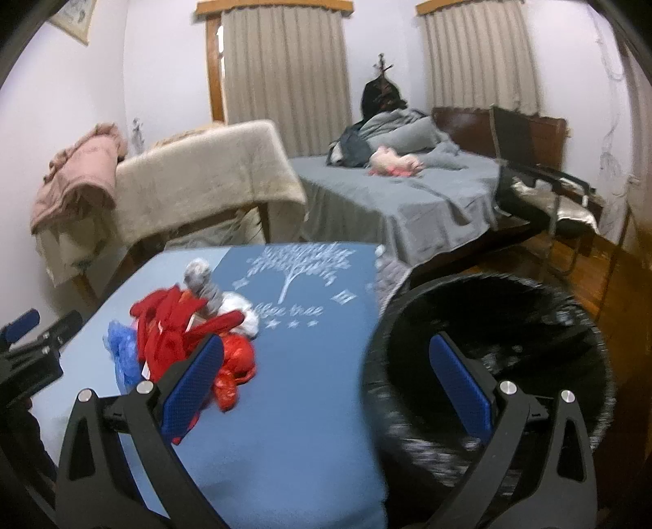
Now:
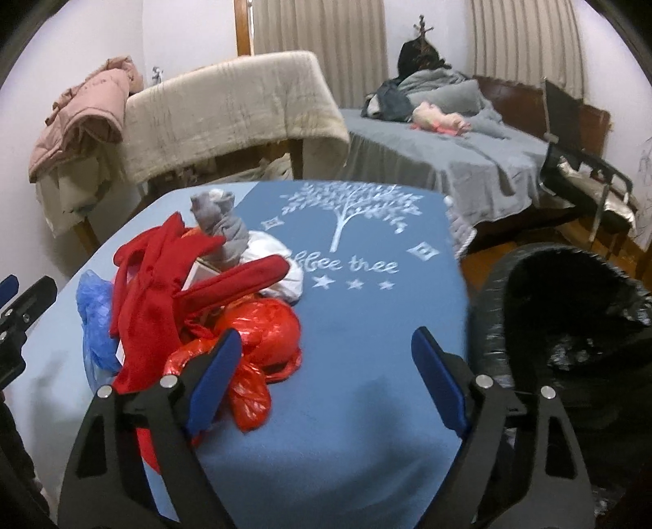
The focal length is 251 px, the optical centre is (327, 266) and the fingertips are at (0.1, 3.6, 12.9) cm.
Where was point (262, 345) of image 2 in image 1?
[231, 359]
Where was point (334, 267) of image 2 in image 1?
[280, 313]
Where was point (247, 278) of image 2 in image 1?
[222, 322]
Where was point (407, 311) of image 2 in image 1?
[325, 339]
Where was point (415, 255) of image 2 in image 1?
[335, 301]
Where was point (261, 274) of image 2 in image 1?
[230, 320]
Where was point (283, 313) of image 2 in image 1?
[243, 342]
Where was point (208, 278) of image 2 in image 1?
[200, 323]
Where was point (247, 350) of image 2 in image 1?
[224, 363]
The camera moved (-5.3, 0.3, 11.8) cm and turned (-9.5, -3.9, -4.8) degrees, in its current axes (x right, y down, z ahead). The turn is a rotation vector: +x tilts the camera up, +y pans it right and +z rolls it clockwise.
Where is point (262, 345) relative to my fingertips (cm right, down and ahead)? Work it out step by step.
Match in image 1: (231, 359)
Lens distortion: too large to triangulate
Depth ≈ 14.0 cm
Right of the camera ≈ -3.8 cm
Down from the camera ≈ 4.7 cm
Offset = (right, down, depth) - fingertips = (-3.8, 4.7, 14.0) - (0.1, 3.6, 12.9) = (-3.9, 1.1, 1.1) cm
Between the fingers? maybe
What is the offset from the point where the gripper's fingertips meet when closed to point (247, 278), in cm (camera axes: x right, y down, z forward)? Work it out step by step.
Match in image 1: (222, 322)
Lens distortion: small
Without the rotation = (222, 322) rotated by (9.5, 3.9, 4.8) degrees = (241, 271)
Parallax in y = 271 - 278 = -7 px, too small to triangulate
Depth ≈ 14.8 cm
Right of the camera ≈ -4.9 cm
Down from the camera ≈ 0.7 cm
Offset = (right, down, depth) - fingertips = (-4.9, 0.7, 14.8) - (0.1, 3.6, 12.9) = (-5.0, -2.9, 1.9) cm
Between the fingers? no
